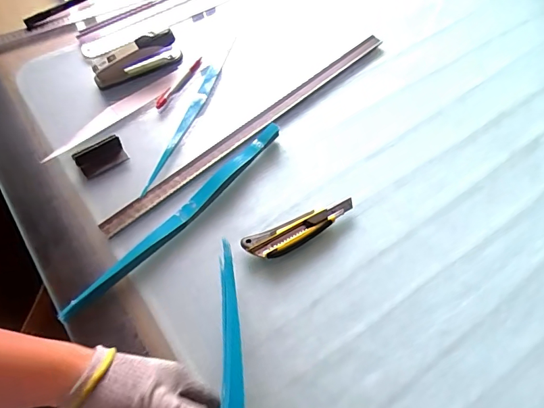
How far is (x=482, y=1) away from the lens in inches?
32.21

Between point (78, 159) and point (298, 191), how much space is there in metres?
0.32

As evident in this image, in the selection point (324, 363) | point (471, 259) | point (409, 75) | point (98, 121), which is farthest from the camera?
point (409, 75)

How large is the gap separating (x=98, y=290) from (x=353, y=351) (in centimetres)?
32.2

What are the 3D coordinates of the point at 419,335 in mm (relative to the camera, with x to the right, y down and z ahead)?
(185, 164, 522)

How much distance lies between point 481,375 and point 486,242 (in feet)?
0.59

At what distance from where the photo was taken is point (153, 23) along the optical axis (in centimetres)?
75.2

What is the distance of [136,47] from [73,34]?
159mm

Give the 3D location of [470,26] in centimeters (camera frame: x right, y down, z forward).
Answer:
(37.3, -33.5, 78.5)

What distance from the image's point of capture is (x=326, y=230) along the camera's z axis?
0.58 metres

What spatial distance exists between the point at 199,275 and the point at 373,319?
23.2 cm

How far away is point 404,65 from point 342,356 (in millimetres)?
506

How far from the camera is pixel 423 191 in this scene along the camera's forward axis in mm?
620

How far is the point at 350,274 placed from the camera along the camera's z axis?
55.7 cm

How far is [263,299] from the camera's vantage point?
53.1 centimetres

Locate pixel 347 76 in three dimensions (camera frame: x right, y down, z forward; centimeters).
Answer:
(12.8, -21.8, 71.5)

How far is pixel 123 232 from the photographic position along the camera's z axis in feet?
1.85

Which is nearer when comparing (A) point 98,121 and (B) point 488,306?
(B) point 488,306

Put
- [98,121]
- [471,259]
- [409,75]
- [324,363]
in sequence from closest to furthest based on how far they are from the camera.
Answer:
[324,363] < [471,259] < [98,121] < [409,75]

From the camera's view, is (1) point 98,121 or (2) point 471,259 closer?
(2) point 471,259

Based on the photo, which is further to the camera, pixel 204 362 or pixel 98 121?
pixel 98 121

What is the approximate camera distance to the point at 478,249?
0.58m

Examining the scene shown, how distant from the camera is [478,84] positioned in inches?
28.40
